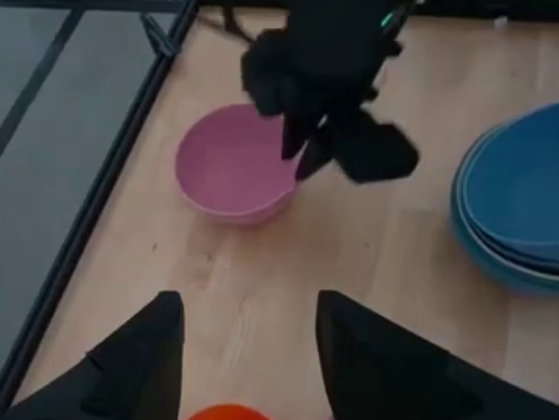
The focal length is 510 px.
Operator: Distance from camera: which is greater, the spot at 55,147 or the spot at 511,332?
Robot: The spot at 55,147
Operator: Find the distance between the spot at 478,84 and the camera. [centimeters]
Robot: 67.2 centimeters
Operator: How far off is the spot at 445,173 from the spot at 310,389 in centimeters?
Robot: 28.9 centimeters
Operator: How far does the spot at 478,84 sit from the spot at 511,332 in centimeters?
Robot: 31.6 centimeters
